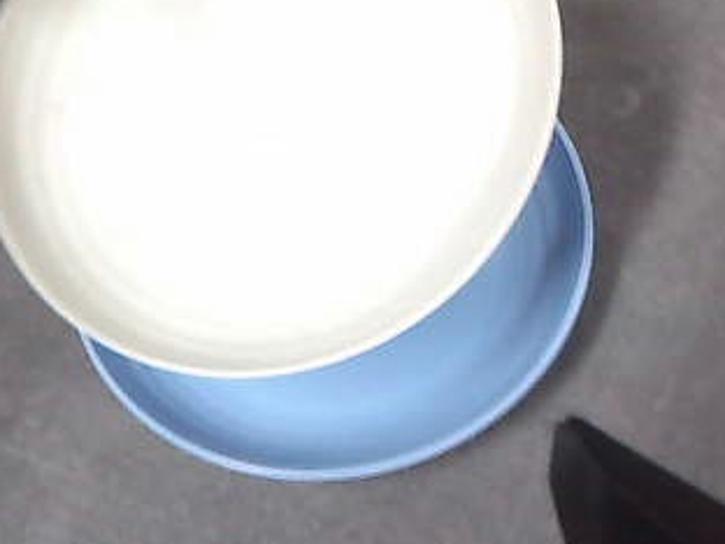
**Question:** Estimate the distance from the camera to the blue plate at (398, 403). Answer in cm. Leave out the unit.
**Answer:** 38.4

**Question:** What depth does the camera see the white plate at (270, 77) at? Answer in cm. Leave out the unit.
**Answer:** 36.7

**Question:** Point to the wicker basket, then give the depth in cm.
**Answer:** Not in the image.

